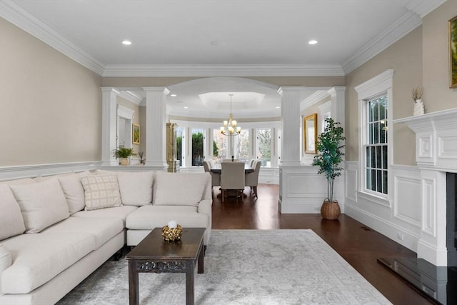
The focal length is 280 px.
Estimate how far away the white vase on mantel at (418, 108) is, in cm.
303.1
